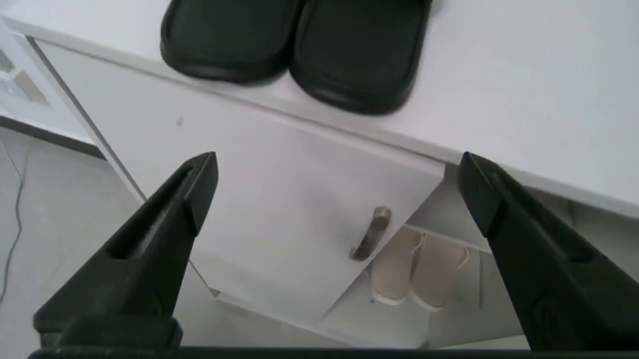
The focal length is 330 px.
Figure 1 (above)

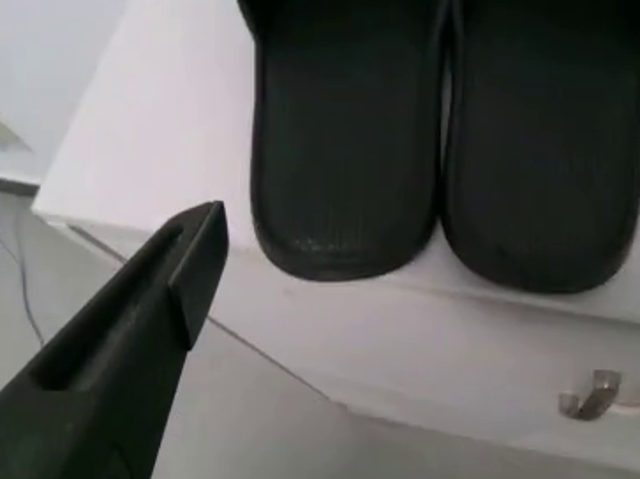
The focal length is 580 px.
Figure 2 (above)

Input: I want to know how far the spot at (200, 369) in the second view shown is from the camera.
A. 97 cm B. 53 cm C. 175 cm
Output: A. 97 cm
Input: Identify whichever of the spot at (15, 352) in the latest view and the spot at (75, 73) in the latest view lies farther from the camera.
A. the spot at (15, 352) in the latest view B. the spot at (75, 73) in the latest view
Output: A. the spot at (15, 352) in the latest view
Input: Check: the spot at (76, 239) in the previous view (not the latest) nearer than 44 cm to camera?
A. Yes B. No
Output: B. No
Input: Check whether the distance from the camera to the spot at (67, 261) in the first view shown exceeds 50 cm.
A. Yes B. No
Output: A. Yes
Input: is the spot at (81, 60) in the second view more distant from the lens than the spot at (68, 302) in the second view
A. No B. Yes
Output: A. No
